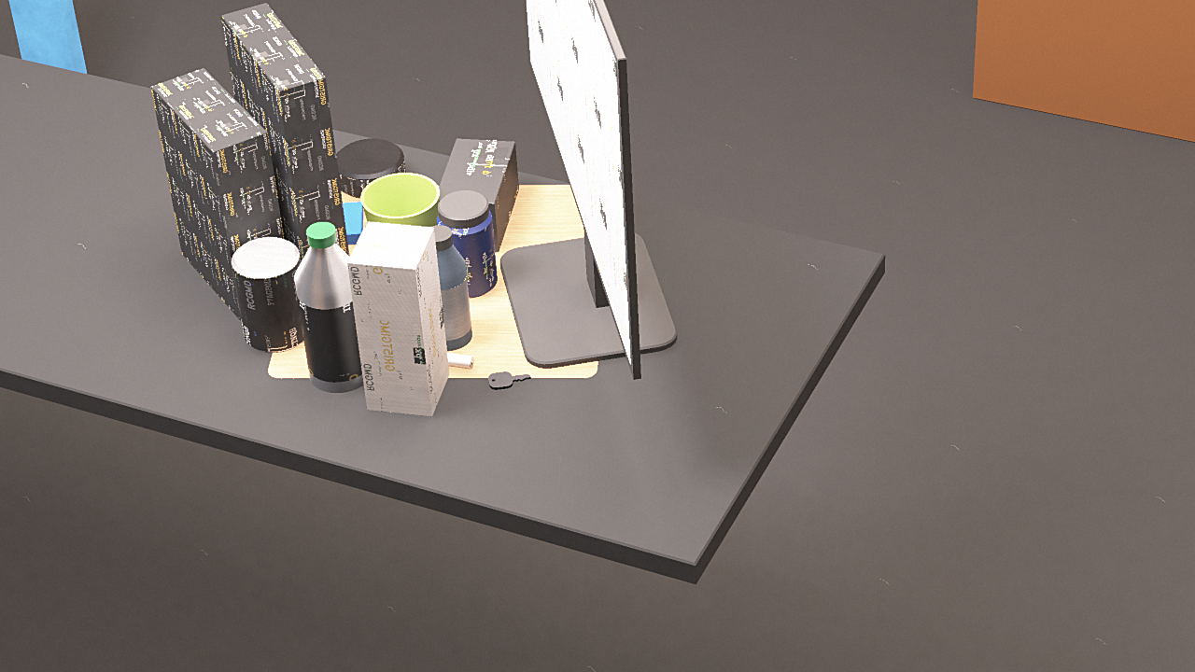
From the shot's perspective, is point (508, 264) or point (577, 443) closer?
point (577, 443)

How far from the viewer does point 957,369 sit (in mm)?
3909

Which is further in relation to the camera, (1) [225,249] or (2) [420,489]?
(1) [225,249]

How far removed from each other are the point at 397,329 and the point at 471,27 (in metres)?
2.261

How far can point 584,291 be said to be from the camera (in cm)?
281.1

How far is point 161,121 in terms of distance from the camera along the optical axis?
2.790 m

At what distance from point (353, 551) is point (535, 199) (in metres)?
0.870

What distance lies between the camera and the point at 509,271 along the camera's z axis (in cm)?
284.8

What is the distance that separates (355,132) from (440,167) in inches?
59.45

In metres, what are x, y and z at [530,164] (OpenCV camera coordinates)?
(-0.118, -0.302, 4.409)

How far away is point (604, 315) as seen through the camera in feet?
9.106

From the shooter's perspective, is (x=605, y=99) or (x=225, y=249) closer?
(x=605, y=99)

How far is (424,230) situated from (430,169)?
1.472 feet

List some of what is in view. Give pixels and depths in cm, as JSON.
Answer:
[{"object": "can", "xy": [268, 294], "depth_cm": 271.1}, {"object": "block", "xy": [353, 221], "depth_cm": 292.7}]

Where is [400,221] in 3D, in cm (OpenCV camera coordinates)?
(-21.9, -12.7, 279.0)

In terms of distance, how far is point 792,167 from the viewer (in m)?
4.365

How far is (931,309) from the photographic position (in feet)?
13.225

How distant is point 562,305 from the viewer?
2792 mm
